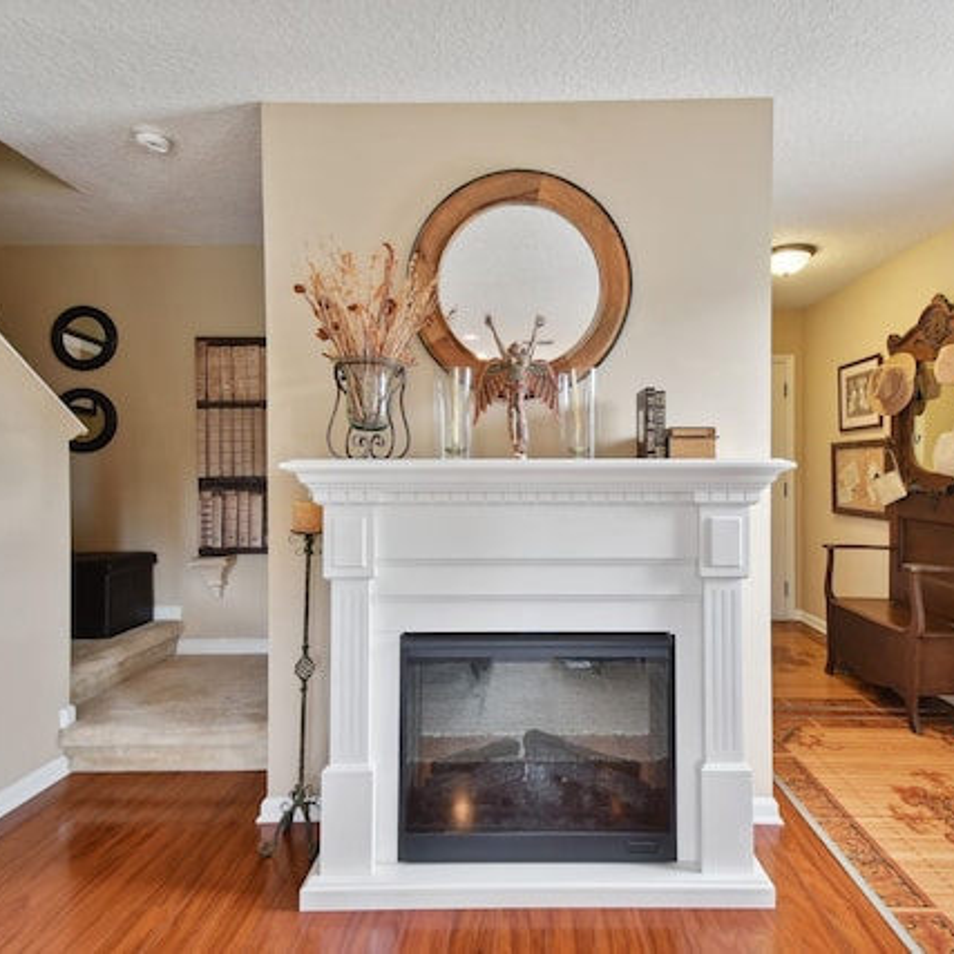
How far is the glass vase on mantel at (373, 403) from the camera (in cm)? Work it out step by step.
Endpoints: (368, 359), (368, 459)
True size ≈ 31.0 cm
Size in pixels = 459 − 359 = 100 px
Focal length ≈ 600 px
Distance from the camera = focal length × true size / size in pixels = 600 × 31.0 / 100 = 186.0 cm
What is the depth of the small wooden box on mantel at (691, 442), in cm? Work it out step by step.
Endpoints: (666, 442), (716, 442)
True size ≈ 16.6 cm
Size in pixels = 716 − 666 = 50 px
Distance from the camera = focal length × true size / size in pixels = 600 × 16.6 / 50 = 199.2 cm
